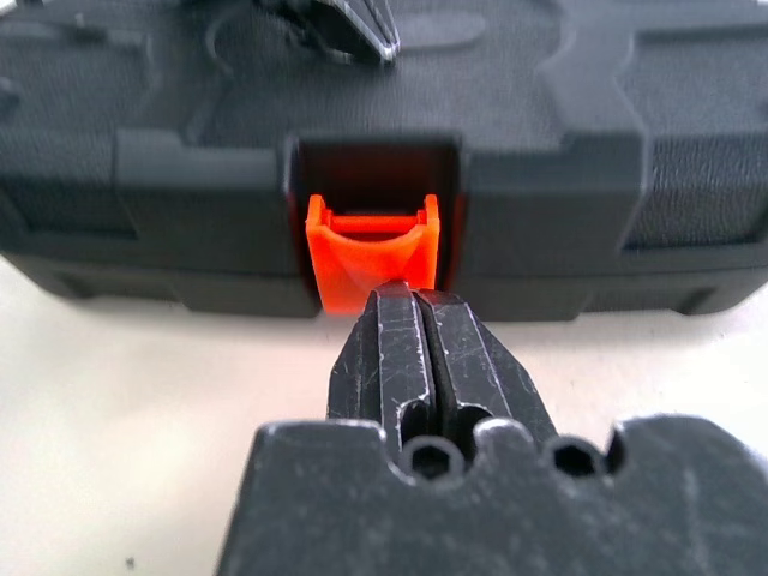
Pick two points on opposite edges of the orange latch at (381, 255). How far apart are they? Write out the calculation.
True size ≈ 2.7 cm
Opposite edges: (311, 255), (437, 255)
Size in pixels = 437 − 311 = 126 px
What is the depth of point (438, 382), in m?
0.067
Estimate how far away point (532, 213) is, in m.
0.095
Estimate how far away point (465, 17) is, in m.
0.121
